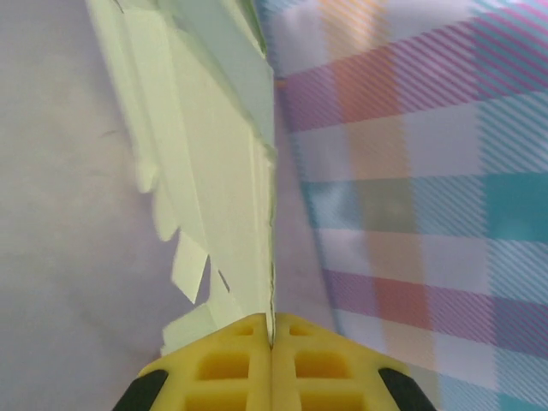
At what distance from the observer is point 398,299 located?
1.822 feet

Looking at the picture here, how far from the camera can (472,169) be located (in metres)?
0.410

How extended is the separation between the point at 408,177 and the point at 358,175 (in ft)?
0.243

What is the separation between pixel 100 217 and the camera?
0.328 m

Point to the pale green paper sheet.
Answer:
(213,170)

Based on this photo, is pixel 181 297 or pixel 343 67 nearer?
pixel 181 297

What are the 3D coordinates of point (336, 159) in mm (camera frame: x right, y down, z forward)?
(106, -73, 524)

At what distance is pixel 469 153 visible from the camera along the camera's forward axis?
1.326ft

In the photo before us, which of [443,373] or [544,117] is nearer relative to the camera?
[544,117]

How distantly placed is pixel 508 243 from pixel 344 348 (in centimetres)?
44.8

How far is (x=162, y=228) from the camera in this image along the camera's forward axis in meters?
0.375

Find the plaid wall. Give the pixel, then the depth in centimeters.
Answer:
(428, 170), 44.3 centimeters

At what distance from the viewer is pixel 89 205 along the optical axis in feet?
1.051

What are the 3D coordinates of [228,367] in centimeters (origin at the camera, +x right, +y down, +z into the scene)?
(-0.9, 3.5, 7.2)

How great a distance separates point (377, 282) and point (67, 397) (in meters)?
0.457

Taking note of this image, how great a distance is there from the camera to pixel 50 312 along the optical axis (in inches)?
11.72

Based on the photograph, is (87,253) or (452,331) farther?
(452,331)

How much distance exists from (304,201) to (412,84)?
238 millimetres

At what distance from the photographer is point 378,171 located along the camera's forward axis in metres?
0.488
